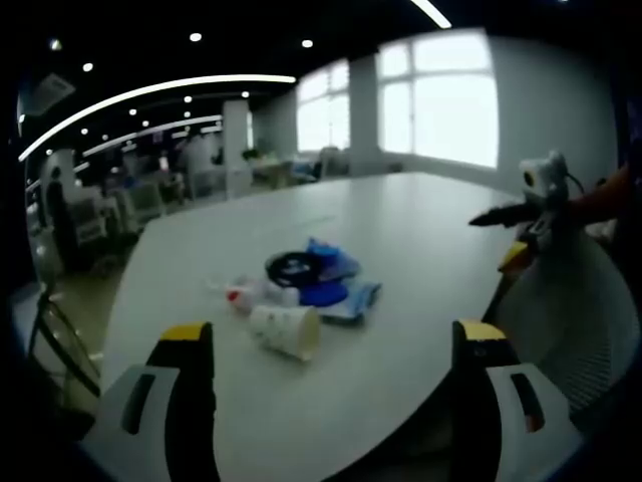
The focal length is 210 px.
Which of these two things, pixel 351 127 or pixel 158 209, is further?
pixel 351 127

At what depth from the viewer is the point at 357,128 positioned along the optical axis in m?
3.17

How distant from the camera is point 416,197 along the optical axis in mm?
1047

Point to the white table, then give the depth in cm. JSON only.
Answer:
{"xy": [421, 231], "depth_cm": 63.1}

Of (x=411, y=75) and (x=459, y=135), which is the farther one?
(x=411, y=75)

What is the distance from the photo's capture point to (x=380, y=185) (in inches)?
53.78

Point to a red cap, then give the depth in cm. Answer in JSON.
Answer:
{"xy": [234, 295], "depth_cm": 30.8}

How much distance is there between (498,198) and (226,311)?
164.4 cm

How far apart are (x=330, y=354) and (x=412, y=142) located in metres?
2.90

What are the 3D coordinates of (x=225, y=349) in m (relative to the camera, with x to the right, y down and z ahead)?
(-0.150, 0.163, 0.247)

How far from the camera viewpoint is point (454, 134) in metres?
2.03

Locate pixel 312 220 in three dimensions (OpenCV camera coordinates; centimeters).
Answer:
(-6.0, -5.4, 74.2)

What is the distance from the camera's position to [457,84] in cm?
172.0

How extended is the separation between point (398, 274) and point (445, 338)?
0.610ft

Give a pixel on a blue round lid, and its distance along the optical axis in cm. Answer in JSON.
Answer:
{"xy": [323, 293], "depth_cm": 35.8}

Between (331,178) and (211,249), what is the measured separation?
2233 mm

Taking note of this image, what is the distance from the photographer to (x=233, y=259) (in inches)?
19.28

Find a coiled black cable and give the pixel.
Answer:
(297, 266)

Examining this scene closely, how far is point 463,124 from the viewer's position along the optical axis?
189.0 cm

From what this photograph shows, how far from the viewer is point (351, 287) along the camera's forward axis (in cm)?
38.0

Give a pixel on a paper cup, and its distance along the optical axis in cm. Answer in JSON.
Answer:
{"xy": [286, 330], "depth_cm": 22.7}

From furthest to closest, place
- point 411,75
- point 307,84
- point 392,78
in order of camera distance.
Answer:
point 307,84 > point 392,78 > point 411,75
